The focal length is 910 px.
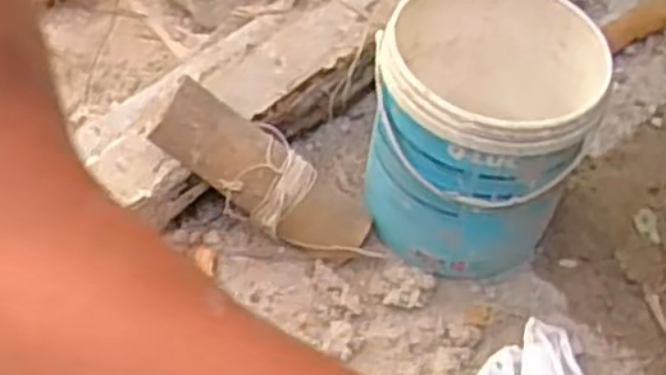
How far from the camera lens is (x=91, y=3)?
96.3cm

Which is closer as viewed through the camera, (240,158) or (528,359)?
(528,359)

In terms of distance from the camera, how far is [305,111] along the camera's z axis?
32.30 inches

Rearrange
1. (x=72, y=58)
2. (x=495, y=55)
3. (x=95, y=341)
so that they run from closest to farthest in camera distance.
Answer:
(x=95, y=341) → (x=495, y=55) → (x=72, y=58)

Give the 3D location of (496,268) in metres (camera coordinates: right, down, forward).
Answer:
(0.138, 0.068, 0.764)

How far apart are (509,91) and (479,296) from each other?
184 millimetres

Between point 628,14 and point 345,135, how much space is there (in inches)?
13.58

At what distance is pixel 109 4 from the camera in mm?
966

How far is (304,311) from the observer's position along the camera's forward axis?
74.8cm

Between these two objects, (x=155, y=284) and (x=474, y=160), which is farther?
(x=474, y=160)

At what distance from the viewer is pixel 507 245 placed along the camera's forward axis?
0.742m

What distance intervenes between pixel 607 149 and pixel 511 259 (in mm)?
182

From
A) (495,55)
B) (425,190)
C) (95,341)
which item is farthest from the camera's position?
(495,55)

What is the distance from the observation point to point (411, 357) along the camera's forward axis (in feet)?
2.388

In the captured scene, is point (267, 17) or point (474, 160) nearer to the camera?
point (474, 160)

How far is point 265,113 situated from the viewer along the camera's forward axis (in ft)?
2.591

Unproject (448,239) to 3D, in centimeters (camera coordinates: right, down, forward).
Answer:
(9.5, 4.3, 74.1)

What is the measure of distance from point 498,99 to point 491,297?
180 mm

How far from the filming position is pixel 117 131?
2.561ft

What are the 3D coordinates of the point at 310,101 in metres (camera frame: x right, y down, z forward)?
(-0.020, -0.077, 0.819)

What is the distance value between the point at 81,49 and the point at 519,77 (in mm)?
440

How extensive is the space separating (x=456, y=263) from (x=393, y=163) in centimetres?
11.0

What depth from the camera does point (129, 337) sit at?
0.123 m
